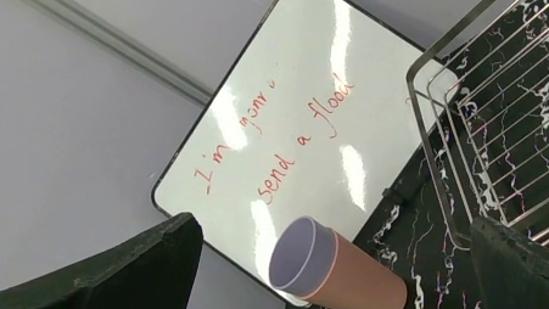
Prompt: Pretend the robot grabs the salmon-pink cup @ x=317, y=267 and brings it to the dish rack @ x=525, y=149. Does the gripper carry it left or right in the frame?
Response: right

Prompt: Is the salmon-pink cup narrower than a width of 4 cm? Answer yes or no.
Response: no

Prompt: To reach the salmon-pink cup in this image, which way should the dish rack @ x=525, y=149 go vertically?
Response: down

